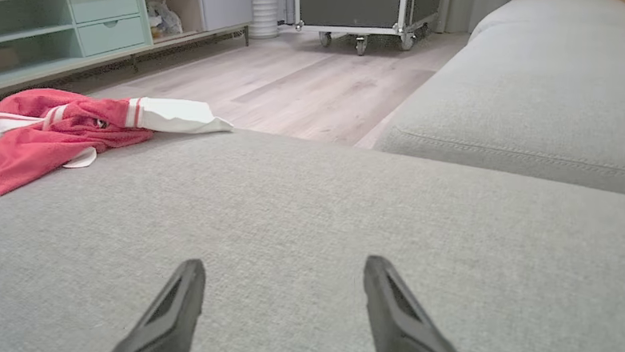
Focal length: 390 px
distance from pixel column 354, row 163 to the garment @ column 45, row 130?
Roughly 0.315 m in a straight line.
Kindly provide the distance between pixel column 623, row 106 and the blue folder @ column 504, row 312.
This image doesn't seem to have a blue folder in it.
